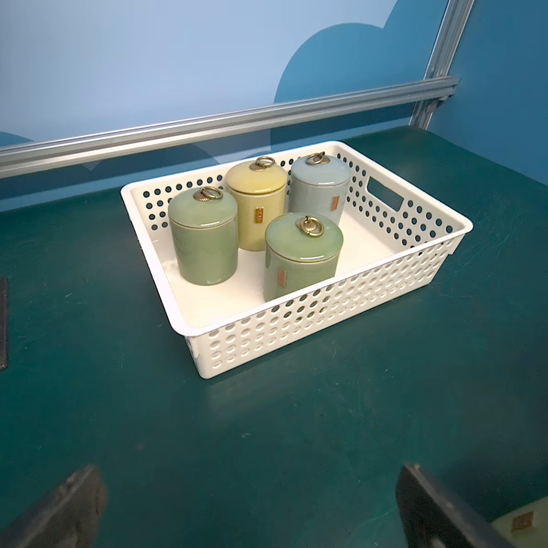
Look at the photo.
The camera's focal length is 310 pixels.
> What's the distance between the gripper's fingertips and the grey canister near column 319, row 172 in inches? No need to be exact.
15
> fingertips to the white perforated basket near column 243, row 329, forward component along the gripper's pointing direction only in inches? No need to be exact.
6
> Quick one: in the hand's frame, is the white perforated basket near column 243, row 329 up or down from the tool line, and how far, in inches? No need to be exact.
down: 2
